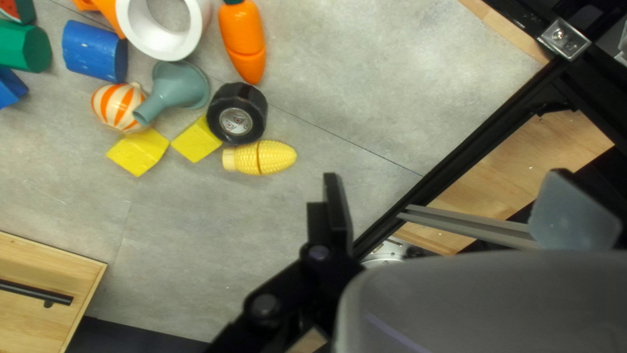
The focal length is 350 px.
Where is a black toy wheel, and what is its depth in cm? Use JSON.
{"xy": [236, 121], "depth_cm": 34.0}
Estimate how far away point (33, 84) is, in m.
0.355
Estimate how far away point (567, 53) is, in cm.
29.7
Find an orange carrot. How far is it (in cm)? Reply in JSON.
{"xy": [244, 42], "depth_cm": 28.4}
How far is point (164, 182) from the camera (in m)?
0.445
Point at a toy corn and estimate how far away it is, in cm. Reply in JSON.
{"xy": [261, 158], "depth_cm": 36.7}
